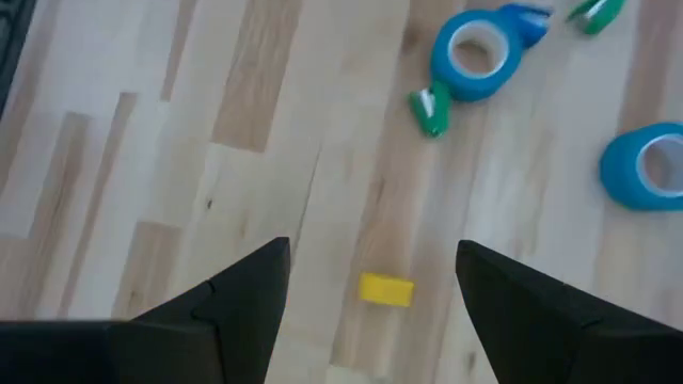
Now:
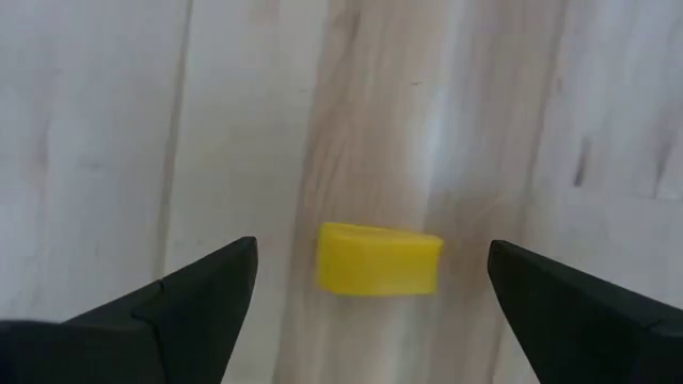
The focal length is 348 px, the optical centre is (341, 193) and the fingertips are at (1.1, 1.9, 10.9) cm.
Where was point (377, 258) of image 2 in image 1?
[385, 288]
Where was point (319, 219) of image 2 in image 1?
[361, 270]
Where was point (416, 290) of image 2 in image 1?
[402, 304]
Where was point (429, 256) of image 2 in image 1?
[408, 290]
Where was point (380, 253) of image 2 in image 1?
[386, 286]
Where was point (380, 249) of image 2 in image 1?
[387, 284]
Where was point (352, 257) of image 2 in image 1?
[375, 286]
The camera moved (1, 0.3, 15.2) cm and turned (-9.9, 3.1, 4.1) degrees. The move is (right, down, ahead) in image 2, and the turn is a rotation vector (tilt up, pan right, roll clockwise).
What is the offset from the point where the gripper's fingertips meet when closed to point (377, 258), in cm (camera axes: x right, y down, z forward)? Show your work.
Match in image 1: (385, 288)
Lens distortion: small
Corrected for the turn = (385, 288) rotated by (9.9, -3.1, -4.1) degrees = (369, 223)
Parallax in y = 223 - 258 = -35 px
Pixels from centre = 223 - 193 = 30 px
Depth = (focal length * move down - pixels from centre * move ahead) / parallax = (348 * 0.3 - 30 * 15.2) / (-35) = (104.4 - 456) / (-35) = -351.6 / (-35) = 10.0 cm
Right of the camera = (x - centre x) * depth / focal length = (377 - 341) * 10.0 / 348 = 1.0 cm
Down from the camera = (y - centre y) * depth / focal length = (258 - 193) * 10.0 / 348 = 1.9 cm
From the fingertips = (right, down, depth) - fingertips = (1.0, 1.9, 10.0) - (1.1, 1.9, 10.9) = (-0.1, 0.0, -0.9) cm
Would the fingertips close on that exact spot? yes
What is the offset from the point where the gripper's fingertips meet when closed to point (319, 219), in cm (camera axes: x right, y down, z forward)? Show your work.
Match in image 1: (361, 270)
Lens distortion: small
Corrected for the turn = (361, 270) rotated by (9.9, -3.1, -4.1) degrees = (345, 208)
Parallax in x = 345 - 319 = 26 px
Pixels from centre = 345 - 341 = 4 px
Depth = (focal length * move right - pixels from centre * move ahead) / parallax = (348 * 1 - 4 * 15.2) / 26 = (348 - 60.8) / 26 = 287.2 / 26 = 11.0 cm
Right of the camera = (x - centre x) * depth / focal length = (319 - 341) * 11.0 / 348 = -0.7 cm
Down from the camera = (y - centre y) * depth / focal length = (219 - 193) * 11.0 / 348 = 0.8 cm
From the fingertips = (right, down, depth) - fingertips = (-0.7, 0.8, 11.0) - (1.1, 1.9, 10.9) = (-1.8, -1.1, 0.1) cm
Would the fingertips close on that exact spot? yes
